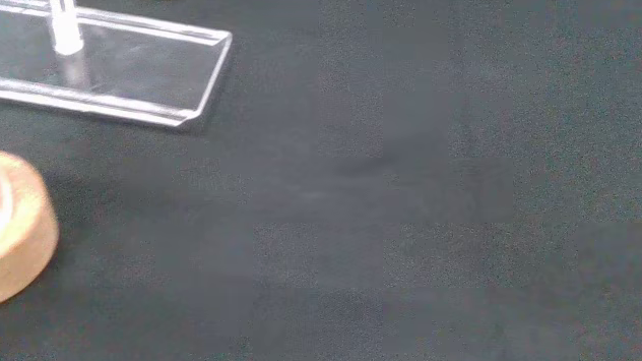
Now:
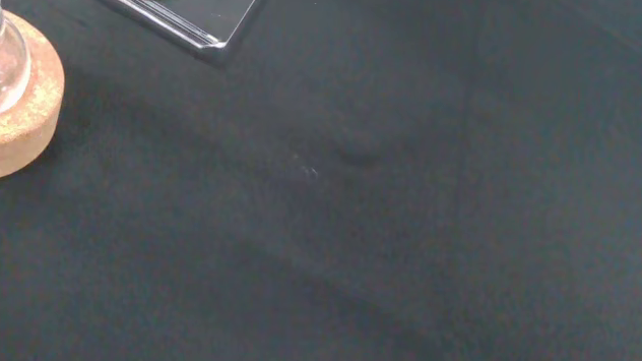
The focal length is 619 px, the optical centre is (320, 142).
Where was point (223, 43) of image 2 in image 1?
[198, 111]
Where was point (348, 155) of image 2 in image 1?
[345, 168]
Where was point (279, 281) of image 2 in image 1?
[301, 306]
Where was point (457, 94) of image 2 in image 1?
[446, 77]
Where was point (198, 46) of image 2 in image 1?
[175, 123]
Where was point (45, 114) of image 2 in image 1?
[32, 223]
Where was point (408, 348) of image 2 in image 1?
[454, 331]
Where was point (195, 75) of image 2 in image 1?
[177, 149]
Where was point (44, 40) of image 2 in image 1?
[20, 163]
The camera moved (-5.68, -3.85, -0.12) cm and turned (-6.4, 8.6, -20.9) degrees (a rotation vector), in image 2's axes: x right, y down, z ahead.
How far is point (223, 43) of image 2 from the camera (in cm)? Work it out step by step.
Match in image 1: (198, 111)
Lens distortion: small
With the camera's turn undone = (198, 111) rotated by (6.4, -8.6, 20.9) degrees = (130, -22)
Disparity in x = 130 - 223 = -93 px
Pixels from centre = 130 - 320 = -190 px
Depth = (focal length * move right - pixels from centre * move ahead) / disparity = (619 * (-5.68) - (-190) * (-0.12)) / (-93) = (-3515.92 - 22.8) / (-93) = -3538.72 / (-93) = 38.1 cm
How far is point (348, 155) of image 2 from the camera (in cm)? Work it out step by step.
Match in image 1: (345, 168)
Lens distortion: small
With the camera's turn undone = (345, 168) rotated by (6.4, -8.6, 20.9) degrees = (255, 90)
Disparity in x = 255 - 348 = -93 px
Pixels from centre = 255 - 320 = -65 px
Depth = (focal length * move right - pixels from centre * move ahead) / disparity = (619 * (-5.68) - (-65) * (-0.12)) / (-93) = (-3515.92 - 7.8) / (-93) = -3523.72 / (-93) = 37.9 cm
